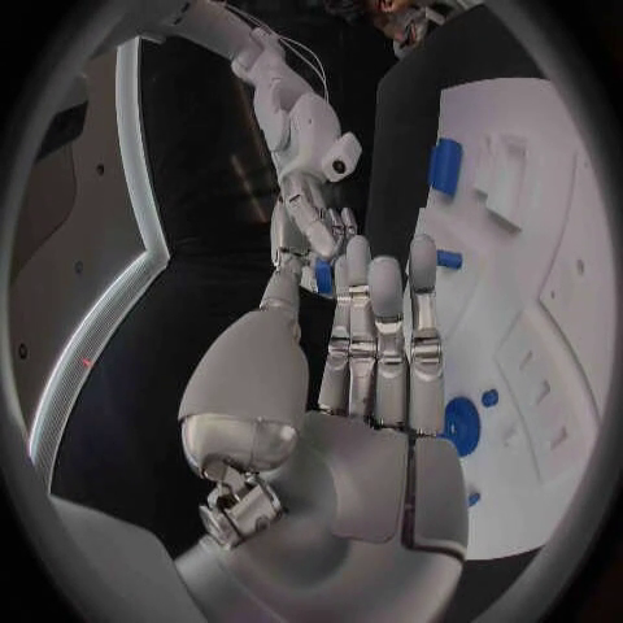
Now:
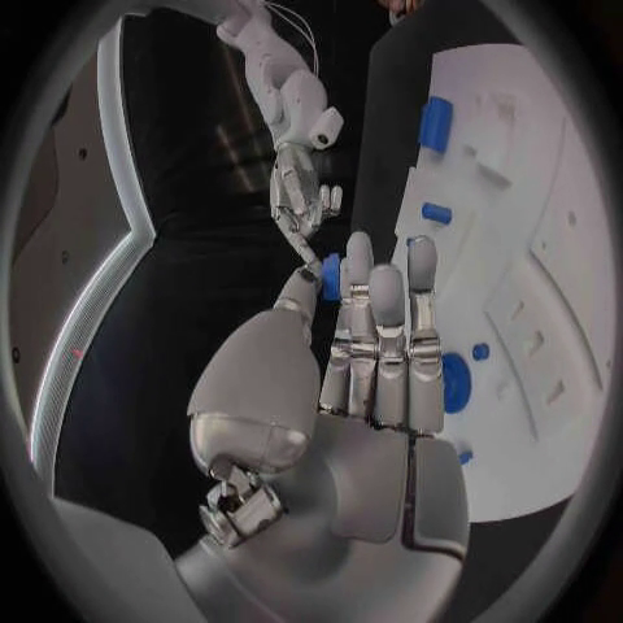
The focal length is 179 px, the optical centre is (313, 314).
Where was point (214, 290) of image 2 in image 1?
[225, 317]
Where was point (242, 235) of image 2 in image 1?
[254, 264]
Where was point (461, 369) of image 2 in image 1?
[471, 413]
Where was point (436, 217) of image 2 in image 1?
[448, 263]
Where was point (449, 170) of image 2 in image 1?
[460, 214]
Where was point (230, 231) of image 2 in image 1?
[242, 260]
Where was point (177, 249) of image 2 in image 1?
[189, 273]
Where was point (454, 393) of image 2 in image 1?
[464, 437]
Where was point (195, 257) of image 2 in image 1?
[207, 283]
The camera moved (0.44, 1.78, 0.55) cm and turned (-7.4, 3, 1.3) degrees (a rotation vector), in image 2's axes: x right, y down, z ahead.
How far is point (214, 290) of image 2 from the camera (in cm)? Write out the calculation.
In image 1: (225, 317)
Lens distortion: too large to triangulate
Depth by eye ≈ 98.8 cm
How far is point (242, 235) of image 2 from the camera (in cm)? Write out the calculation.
In image 1: (254, 264)
Lens distortion: too large to triangulate
Depth by eye ≈ 126.0 cm
